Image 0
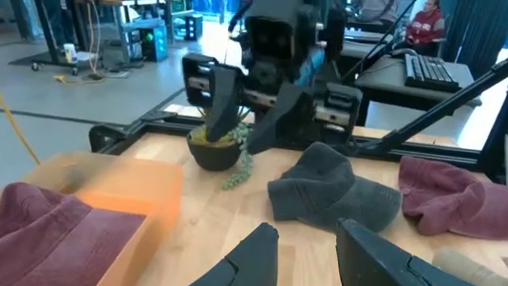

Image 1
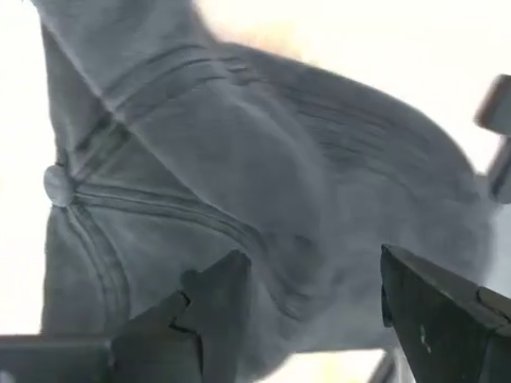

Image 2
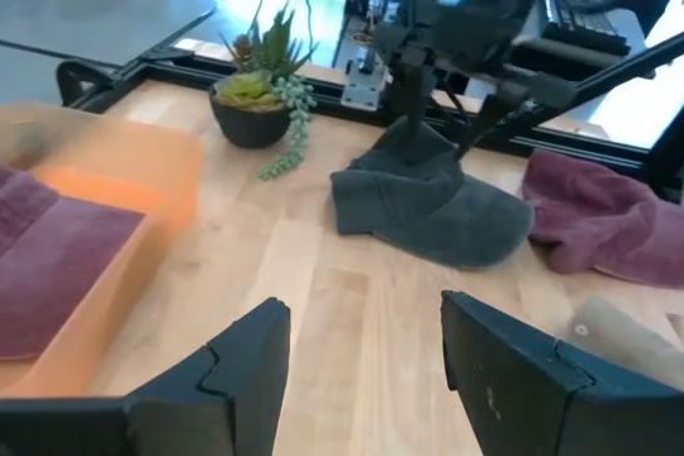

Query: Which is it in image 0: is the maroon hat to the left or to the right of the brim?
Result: right
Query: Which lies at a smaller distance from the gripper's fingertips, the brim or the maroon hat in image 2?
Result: brim
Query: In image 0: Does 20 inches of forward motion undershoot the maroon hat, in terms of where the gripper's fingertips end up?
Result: No.
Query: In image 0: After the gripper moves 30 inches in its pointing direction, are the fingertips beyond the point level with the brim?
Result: Yes.
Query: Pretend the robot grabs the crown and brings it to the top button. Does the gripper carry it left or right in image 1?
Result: left
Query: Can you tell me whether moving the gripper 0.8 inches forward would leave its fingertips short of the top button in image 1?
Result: Yes.
